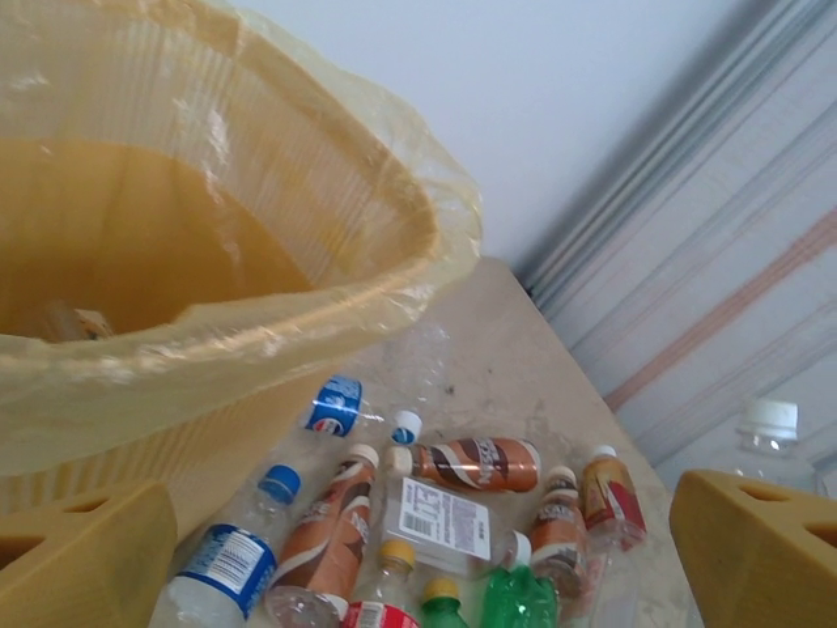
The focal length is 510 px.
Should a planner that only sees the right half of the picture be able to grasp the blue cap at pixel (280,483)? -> no
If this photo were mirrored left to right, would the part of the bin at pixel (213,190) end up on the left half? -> no
